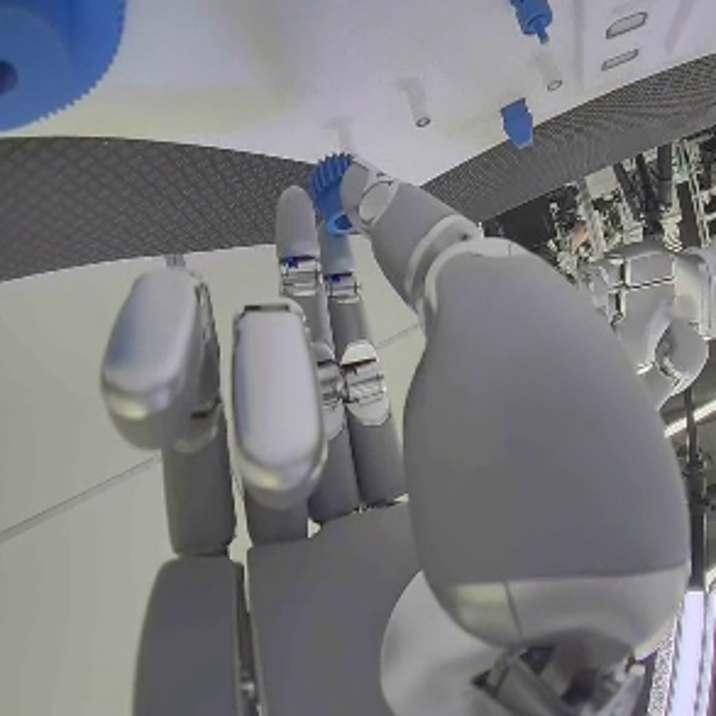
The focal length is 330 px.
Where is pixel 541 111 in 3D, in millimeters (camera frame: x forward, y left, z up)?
(198, -137, 152)

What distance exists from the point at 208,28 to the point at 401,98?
10.8 centimetres

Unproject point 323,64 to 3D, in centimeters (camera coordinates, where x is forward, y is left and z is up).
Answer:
(11.5, 1.8, 9.5)

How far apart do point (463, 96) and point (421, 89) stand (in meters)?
0.033

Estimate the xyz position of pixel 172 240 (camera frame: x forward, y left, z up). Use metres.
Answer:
(0.242, 0.152, 0.070)

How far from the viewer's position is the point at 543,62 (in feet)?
0.441

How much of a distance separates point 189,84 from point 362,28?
0.069 meters

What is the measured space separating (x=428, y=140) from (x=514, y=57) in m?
0.087

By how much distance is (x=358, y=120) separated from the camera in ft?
0.544

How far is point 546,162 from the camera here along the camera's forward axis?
1.138 ft

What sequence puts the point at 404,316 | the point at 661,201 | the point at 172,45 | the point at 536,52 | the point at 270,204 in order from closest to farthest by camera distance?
the point at 172,45 < the point at 536,52 < the point at 270,204 < the point at 661,201 < the point at 404,316

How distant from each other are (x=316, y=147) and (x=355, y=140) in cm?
2.5

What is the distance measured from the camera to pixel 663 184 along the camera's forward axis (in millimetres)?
463

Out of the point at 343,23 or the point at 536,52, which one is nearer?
the point at 343,23

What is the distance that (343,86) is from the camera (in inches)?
5.24

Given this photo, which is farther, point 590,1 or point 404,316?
point 404,316

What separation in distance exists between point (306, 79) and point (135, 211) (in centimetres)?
13.4

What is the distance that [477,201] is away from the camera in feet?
1.497

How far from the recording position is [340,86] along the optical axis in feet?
0.433

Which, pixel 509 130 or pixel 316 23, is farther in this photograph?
pixel 509 130

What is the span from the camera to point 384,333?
132.9cm

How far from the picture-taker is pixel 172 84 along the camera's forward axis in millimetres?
98

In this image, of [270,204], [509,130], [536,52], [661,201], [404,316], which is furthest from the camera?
[404,316]
